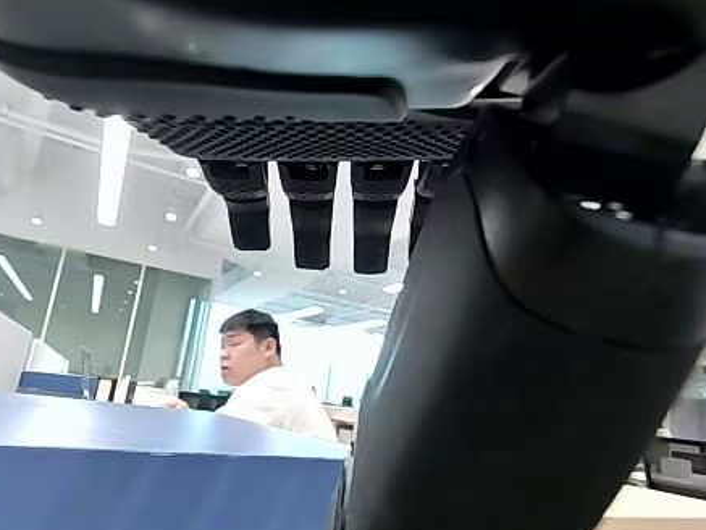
> Find the distance between the surface at (178, 113) and the camera.
6.8 cm.
> At what distance from the camera does the surface at (398, 382) appear?
7.1 cm.
> Distance from the surface at (178, 113) to the surface at (386, 126)?
3.2 cm.
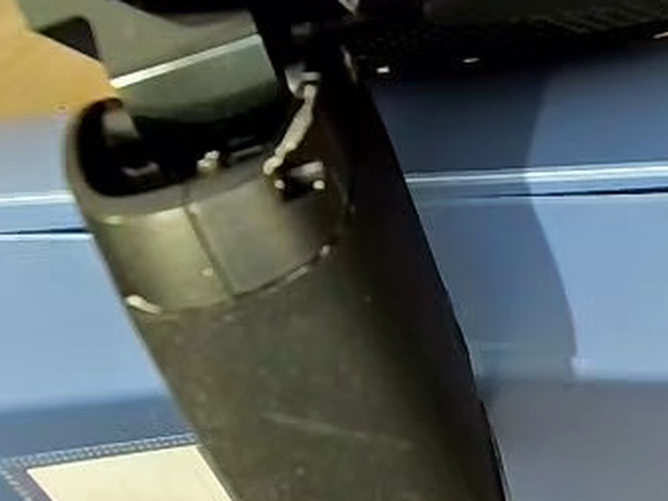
> Find the distance between the surface at (520, 377) and the camera.
9.4 cm.
> At what distance from the camera does the surface at (568, 183) appear?
8.1 cm.
> Distance from the surface at (478, 133) to the surface at (538, 323)?
3.1 cm.
